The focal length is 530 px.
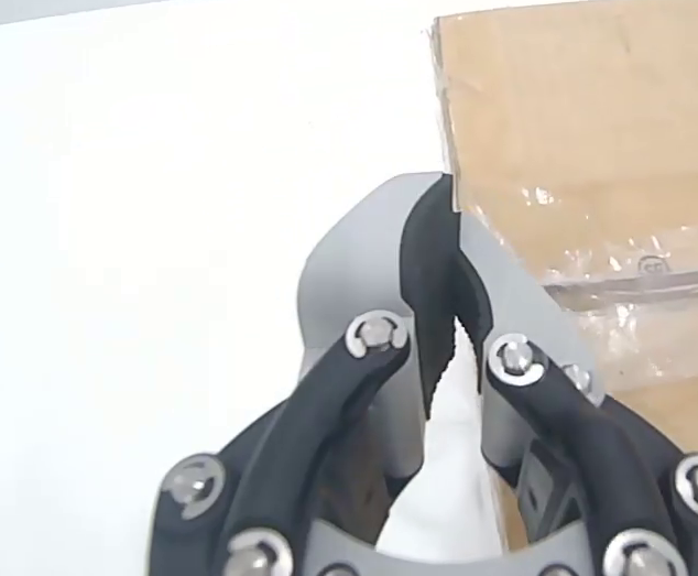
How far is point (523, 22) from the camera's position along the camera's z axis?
0.181 metres

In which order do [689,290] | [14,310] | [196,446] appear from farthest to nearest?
1. [14,310]
2. [196,446]
3. [689,290]

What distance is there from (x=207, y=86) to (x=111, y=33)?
10.7 centimetres

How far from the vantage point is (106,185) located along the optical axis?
1.329 feet

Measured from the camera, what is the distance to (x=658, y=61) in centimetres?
16.6

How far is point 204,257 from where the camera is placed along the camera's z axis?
14.73 inches

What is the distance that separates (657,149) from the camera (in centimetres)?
15.7

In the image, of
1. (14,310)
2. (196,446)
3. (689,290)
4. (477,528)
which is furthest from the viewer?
(14,310)

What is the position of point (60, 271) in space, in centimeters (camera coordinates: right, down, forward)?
(-19.2, -1.2, 39.1)

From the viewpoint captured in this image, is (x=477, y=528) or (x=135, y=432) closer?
(x=477, y=528)

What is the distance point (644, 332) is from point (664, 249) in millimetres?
27

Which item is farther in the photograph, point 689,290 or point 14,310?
point 14,310

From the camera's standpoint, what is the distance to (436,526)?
0.302 meters

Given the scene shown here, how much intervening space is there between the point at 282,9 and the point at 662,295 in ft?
1.286

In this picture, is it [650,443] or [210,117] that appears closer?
[650,443]

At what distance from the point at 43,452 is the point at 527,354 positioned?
0.352 meters

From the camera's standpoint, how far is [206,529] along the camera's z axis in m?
0.080

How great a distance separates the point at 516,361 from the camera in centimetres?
8.8

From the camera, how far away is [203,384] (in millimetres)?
350

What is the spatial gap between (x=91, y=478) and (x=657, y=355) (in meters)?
0.324

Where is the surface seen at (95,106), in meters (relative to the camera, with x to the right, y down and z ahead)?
(-0.195, -0.140, 0.428)

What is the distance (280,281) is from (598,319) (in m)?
0.245

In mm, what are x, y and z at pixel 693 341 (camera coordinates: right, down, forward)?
(101, 17, 142)
